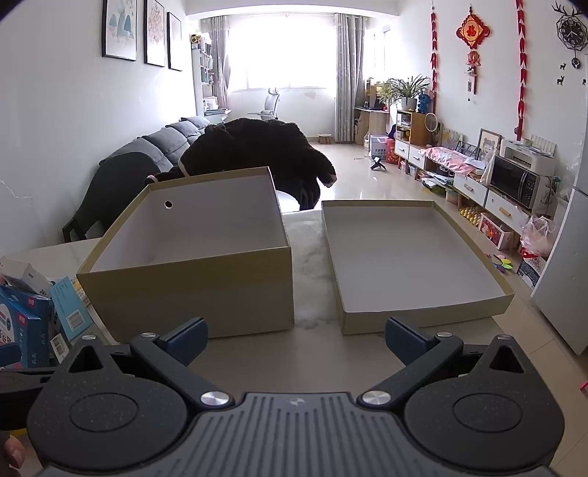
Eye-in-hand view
Operator: what is distance between the dark coat at <257, 154> and the spot at <375, 378>
Roughly is fine. Don't use digits.
Robot: ninety-two centimetres
Operator: How far away from the viewer does the dark coat at <257, 154> sit? Roughly is fine. Don't use digits.
Robot: ninety-eight centimetres
Operator: What's the camera depth reading for the open tan cardboard box at <191, 290>? Roughly is fine. Don't use digits.
Robot: twenty-six centimetres
Operator: Farther one, the spot at <375, 378> or the spot at <105, 73>?
Robot: the spot at <105, 73>
Operator: depth from camera for the spot at <339, 103>
Roughly is fine. Don't use digits.
Robot: four hundred twenty-six centimetres
